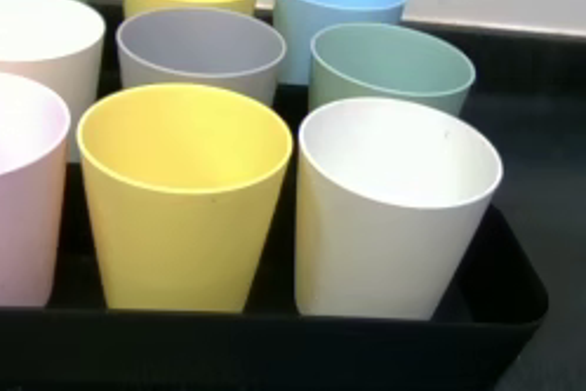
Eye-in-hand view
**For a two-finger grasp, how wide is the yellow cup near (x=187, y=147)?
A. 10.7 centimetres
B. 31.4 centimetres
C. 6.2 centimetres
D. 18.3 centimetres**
C

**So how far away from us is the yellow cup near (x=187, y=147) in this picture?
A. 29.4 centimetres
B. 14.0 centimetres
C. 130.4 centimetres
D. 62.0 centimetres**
A

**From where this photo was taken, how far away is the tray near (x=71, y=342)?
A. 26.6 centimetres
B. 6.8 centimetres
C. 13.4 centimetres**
A

